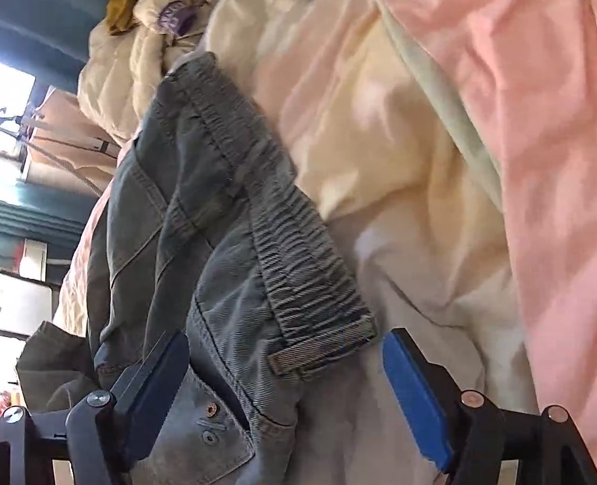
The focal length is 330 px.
Along the camera's viewing axis, the spot at pixel column 488, row 378 is 13.6cm out.
Along the camera's viewing axis, the spot at pixel column 273, row 206 is 22.0cm out.
Along the camera's viewing axis, the spot at pixel column 517, row 17 is 11.3cm out.
Along the camera's viewing axis, the spot at pixel column 421, row 157 is 17.6cm out.
Along the camera's viewing axis, the spot at pixel column 34, row 281 is 119.2cm out.
Along the camera's viewing axis, the spot at pixel column 94, row 254 is 37.8cm out.
In the real scene, the spot at pixel column 476, row 105 and the spot at pixel column 34, row 281 are separated by 174.1cm, point to point.
